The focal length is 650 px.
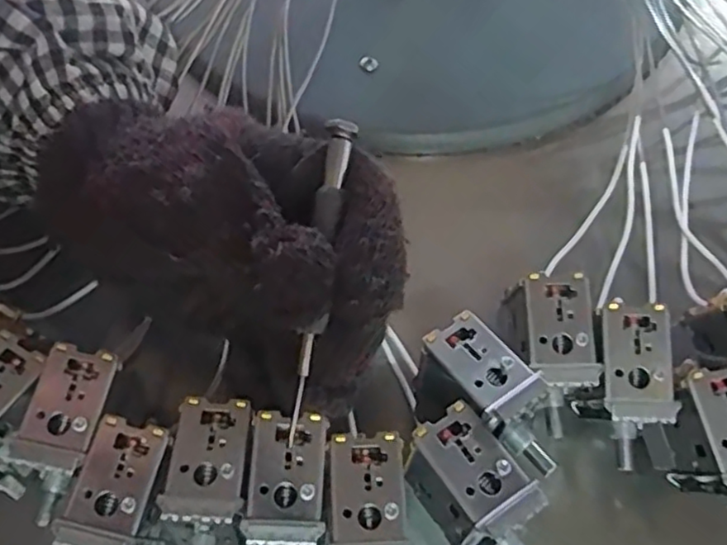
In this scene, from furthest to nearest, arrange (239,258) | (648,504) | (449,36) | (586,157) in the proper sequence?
(648,504), (449,36), (586,157), (239,258)

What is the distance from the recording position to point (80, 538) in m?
0.18

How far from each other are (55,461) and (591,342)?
0.17 metres

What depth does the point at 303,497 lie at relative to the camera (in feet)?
0.62

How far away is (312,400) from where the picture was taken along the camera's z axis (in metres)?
0.20

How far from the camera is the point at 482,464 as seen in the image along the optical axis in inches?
7.52

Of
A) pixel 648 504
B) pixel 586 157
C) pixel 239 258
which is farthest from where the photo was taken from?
pixel 648 504

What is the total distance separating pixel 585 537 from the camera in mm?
551

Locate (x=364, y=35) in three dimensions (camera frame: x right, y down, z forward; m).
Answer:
(0.001, -0.125, 0.345)

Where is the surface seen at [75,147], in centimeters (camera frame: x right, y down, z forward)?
(-9.4, -4.1, 21.6)

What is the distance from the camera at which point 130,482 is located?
0.19 metres

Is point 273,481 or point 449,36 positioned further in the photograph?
point 449,36

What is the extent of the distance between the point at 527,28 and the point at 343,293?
0.796ft

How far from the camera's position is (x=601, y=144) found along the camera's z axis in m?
0.32

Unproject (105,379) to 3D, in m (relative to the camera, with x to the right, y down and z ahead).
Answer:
(-0.082, 0.034, 0.208)

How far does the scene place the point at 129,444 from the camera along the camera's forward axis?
0.647 feet

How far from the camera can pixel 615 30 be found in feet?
1.16

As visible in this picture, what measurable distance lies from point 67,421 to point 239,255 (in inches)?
3.00

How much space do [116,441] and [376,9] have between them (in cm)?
26.4

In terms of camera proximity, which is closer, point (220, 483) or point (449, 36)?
point (220, 483)

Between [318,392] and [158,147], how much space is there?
3.56 inches

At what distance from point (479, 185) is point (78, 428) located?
202 mm
